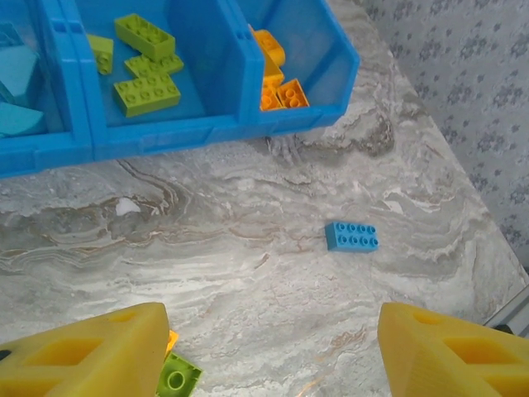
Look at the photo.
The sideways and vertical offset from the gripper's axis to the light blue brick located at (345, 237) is 3.4 in right and 5.3 in down.
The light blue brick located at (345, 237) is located 12.0 in from the end effector's fingertips.
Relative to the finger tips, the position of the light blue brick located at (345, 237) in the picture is higher.
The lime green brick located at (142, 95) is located 12.6 in from the end effector's fingertips.
